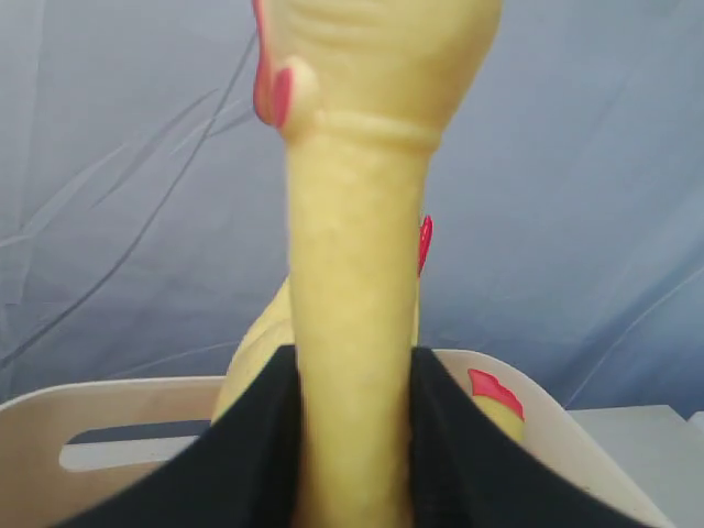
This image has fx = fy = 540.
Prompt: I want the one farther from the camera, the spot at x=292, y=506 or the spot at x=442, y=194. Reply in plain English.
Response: Between the spot at x=292, y=506 and the spot at x=442, y=194, the object deeper in the scene is the spot at x=442, y=194.

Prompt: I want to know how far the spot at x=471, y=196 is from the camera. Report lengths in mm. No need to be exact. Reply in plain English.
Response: Seen from the camera, the spot at x=471, y=196 lies at a depth of 554 mm.

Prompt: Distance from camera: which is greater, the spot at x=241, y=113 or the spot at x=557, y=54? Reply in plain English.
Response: Depth comparison of the spot at x=241, y=113 and the spot at x=557, y=54: the farther is the spot at x=557, y=54.

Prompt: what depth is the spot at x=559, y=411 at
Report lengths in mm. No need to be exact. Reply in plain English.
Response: The camera depth at the spot at x=559, y=411 is 383 mm.

